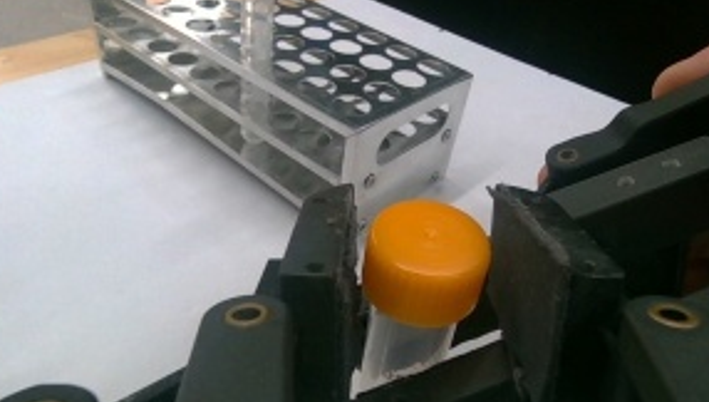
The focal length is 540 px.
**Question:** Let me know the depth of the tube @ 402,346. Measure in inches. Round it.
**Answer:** It's roughly 4 inches from the lens.

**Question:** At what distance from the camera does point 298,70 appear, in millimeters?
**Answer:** It's roughly 286 millimeters from the lens.

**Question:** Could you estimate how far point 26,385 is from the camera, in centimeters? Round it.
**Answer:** Somewhere near 21 centimeters.

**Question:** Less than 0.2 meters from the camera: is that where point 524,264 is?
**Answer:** Yes.

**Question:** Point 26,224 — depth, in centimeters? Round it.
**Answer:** Point 26,224 sits about 28 centimeters away.

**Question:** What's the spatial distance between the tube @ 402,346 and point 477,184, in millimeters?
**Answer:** The distance is about 266 millimeters.

